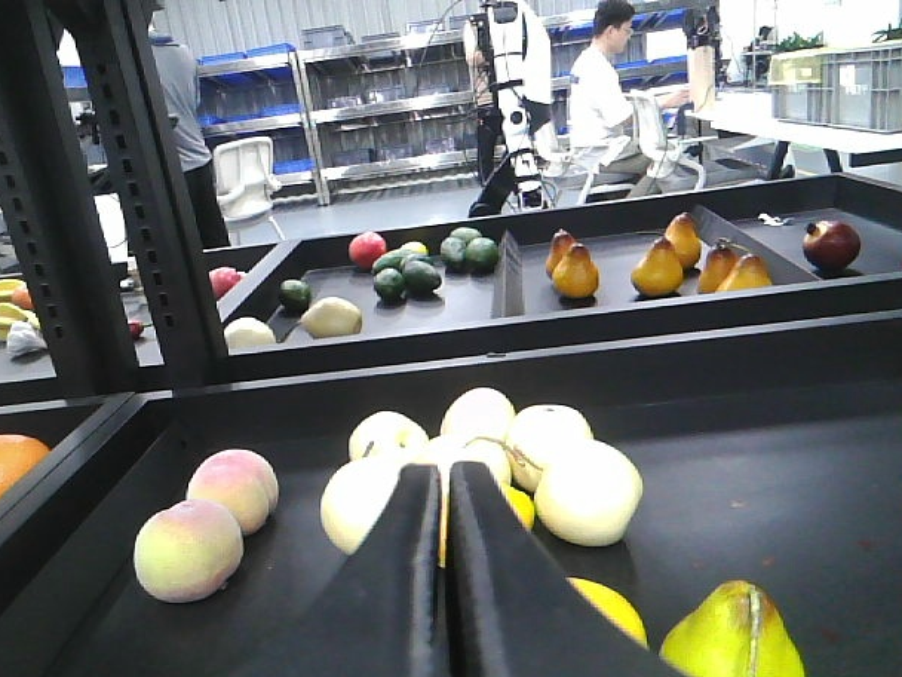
Please tell me how far I should go up or down in the gripper's own frame to center on the yellow-green pear seen at x=733, y=646. Answer in a sentence. In the gripper's own frame, the yellow-green pear seen at x=733, y=646's up/down displacement from the approach line is 0.218 m down.
Robot self-check: advance 0.098 m in gripper direction; still short of the yellow-green pear seen at x=733, y=646? (Y/N) Y.
Tell me the sideways offset of the yellow-green pear seen at x=733, y=646 relative to the end effector. Answer in a sentence. Laterally, the yellow-green pear seen at x=733, y=646 lies away from the gripper tips by 0.154 m right.
